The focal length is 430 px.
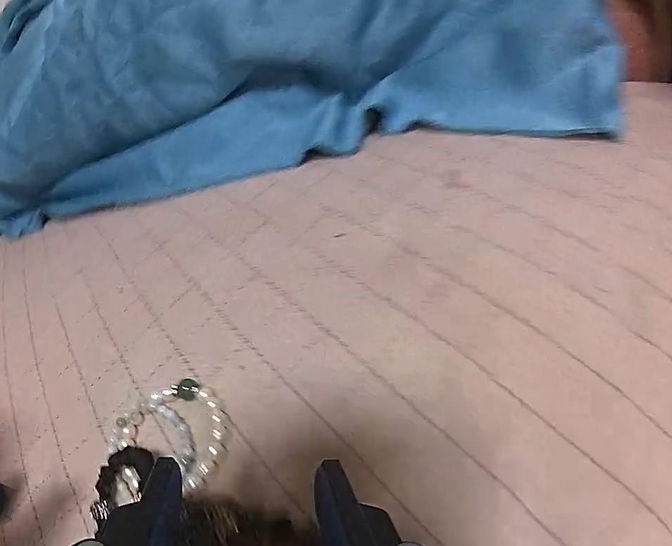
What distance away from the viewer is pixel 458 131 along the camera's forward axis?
0.330 m

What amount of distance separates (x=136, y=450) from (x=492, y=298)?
0.647ft

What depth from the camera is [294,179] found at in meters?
0.335

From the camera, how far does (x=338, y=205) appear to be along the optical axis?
0.973 ft

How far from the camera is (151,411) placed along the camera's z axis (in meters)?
0.211

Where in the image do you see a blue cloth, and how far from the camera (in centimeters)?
[254, 36], 33.6 centimeters

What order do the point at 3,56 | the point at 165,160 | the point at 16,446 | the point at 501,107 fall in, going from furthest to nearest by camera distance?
the point at 3,56
the point at 165,160
the point at 501,107
the point at 16,446

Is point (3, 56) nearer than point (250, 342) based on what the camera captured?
No

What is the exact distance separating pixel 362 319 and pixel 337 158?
0.168m

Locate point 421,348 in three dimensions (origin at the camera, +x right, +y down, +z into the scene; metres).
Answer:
(0.041, 0.034, 0.200)

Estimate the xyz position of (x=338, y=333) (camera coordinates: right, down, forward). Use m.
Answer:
(0.001, 0.031, 0.218)

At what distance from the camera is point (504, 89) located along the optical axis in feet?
1.093

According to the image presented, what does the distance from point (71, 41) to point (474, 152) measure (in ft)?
1.324

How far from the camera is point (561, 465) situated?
0.144 metres

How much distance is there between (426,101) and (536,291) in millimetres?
215

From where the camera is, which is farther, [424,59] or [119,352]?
[424,59]

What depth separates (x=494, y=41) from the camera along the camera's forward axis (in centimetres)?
32.7

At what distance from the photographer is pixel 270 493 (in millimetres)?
165
